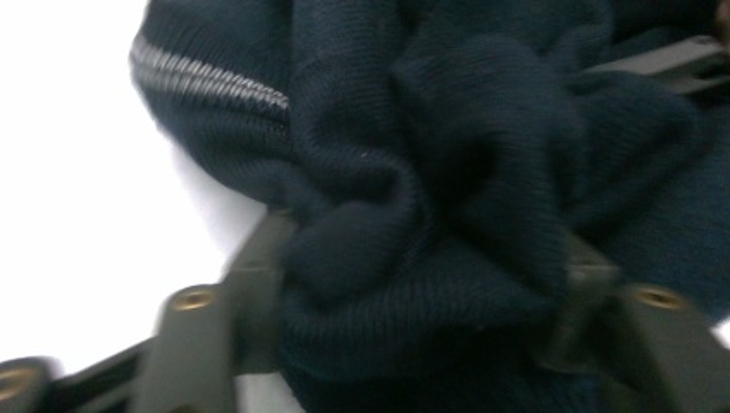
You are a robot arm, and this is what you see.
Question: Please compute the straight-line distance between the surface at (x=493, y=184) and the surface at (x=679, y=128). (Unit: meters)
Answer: 0.052

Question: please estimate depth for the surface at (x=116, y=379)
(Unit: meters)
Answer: 0.062

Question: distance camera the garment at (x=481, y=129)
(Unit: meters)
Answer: 0.079

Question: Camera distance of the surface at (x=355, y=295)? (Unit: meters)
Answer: 0.078

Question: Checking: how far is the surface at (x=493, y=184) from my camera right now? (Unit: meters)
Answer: 0.079

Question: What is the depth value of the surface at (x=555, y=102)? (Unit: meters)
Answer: 0.082

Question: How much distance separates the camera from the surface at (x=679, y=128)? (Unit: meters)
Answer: 0.090

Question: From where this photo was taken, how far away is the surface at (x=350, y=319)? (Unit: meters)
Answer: 0.075

